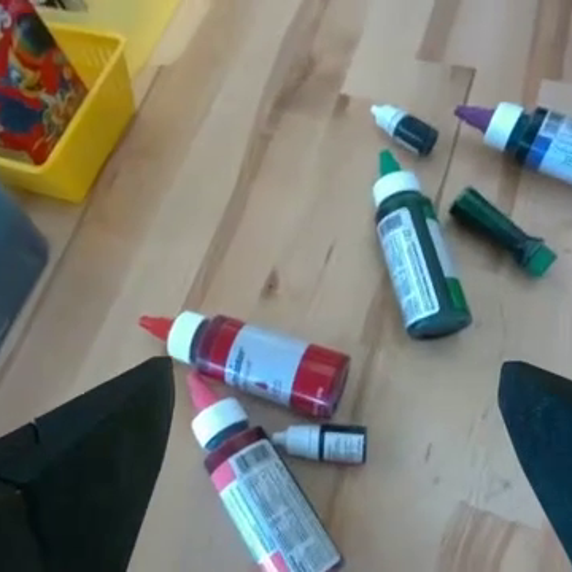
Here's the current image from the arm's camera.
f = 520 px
Input: After going 20 centimeters forward, am I still short of the tiny dark-capped vial located at (318, 442)? Return a boolean.
Output: False
Input: To get the tiny dark-capped vial located at (318, 442) straight ahead of the gripper, up or down in its camera view?
Output: Down.
